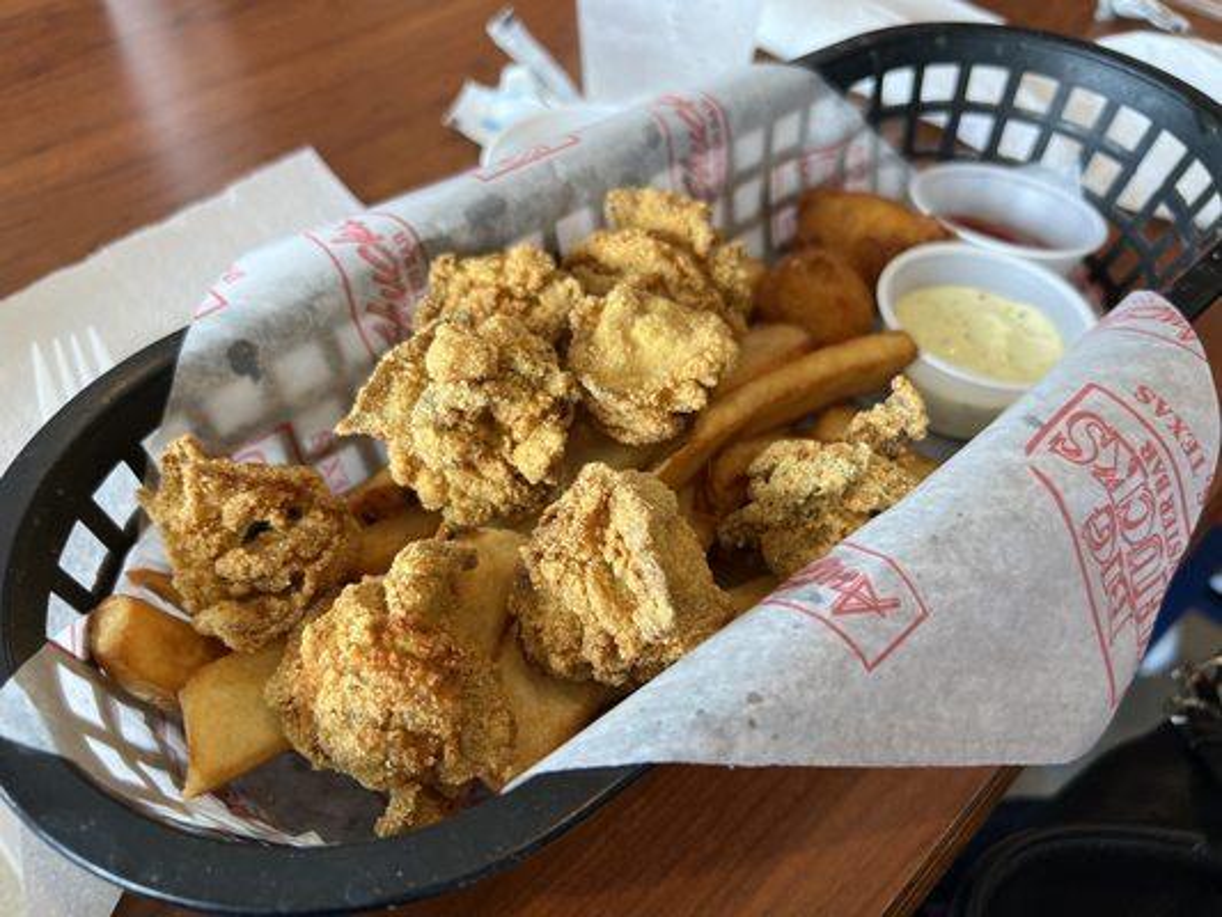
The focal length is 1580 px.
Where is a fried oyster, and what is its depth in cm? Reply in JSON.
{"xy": [397, 691], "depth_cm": 31.4}
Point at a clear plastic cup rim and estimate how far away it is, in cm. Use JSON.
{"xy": [1019, 184], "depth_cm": 48.3}
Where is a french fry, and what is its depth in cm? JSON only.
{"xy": [789, 397], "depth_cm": 38.8}
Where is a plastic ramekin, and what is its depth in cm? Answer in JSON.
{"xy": [993, 276], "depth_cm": 45.5}
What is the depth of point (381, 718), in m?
0.32
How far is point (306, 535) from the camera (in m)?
0.35
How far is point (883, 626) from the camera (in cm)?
32.2
